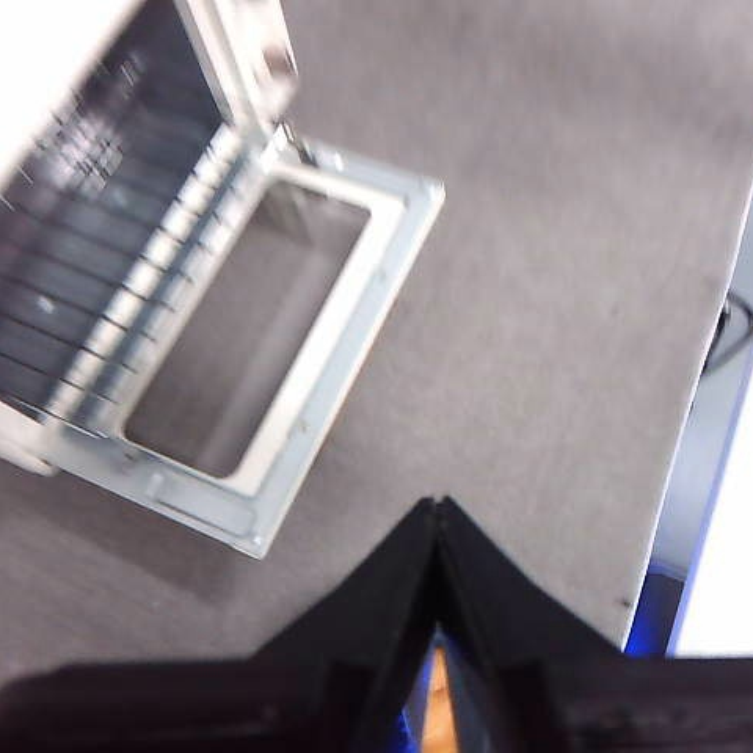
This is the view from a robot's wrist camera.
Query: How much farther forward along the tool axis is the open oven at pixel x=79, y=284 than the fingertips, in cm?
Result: 33.8
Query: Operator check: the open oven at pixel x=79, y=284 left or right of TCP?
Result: left
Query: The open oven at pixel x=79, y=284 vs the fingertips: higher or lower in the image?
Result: higher
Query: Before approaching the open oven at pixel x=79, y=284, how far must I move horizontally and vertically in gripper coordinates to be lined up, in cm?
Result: left: 22.5; down: 3.2
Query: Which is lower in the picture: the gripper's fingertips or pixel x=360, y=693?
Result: pixel x=360, y=693
